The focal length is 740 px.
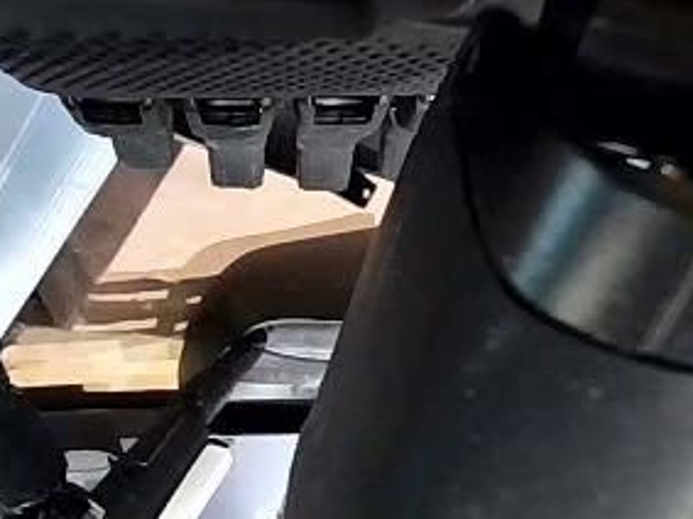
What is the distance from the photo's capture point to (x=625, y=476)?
6.4 cm

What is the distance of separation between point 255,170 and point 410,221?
0.090 metres

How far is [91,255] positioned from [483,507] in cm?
34.6

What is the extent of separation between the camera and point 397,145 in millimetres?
133

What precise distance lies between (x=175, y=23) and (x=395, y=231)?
25 mm

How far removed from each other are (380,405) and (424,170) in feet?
0.071

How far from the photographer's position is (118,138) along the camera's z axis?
0.127 meters

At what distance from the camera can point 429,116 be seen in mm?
63

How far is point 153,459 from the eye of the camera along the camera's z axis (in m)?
0.383

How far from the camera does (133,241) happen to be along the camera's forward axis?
0.370m

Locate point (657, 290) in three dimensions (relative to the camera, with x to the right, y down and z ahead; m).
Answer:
(0.022, 0.002, 0.055)

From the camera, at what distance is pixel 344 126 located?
4.58 inches

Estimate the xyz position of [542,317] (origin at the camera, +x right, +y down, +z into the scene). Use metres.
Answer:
(0.015, 0.004, 0.058)

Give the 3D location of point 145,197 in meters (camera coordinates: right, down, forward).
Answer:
(-0.098, -0.030, 0.356)

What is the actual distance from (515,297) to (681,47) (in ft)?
0.068

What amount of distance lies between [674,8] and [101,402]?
17.98 inches

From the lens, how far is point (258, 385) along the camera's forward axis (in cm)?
42.9

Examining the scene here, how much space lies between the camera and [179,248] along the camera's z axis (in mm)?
389
